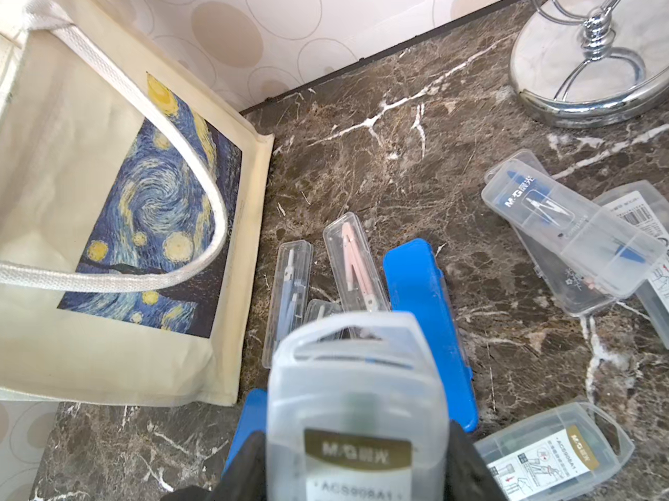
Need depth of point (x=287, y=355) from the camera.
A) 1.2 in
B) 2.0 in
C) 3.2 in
C)
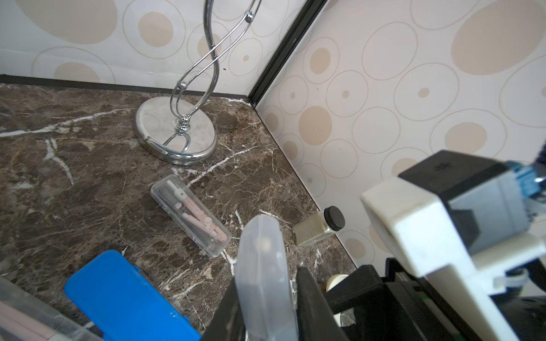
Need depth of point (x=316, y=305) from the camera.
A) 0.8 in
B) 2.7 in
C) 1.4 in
B)
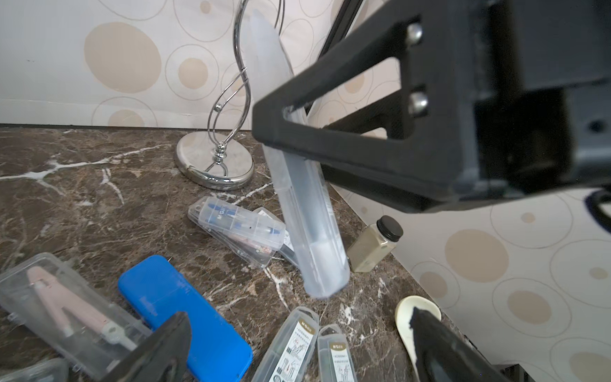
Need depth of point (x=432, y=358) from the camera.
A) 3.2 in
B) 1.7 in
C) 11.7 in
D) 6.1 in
A)
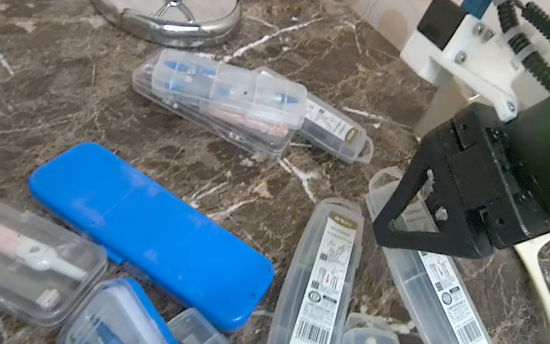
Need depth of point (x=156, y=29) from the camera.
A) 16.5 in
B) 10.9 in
A)
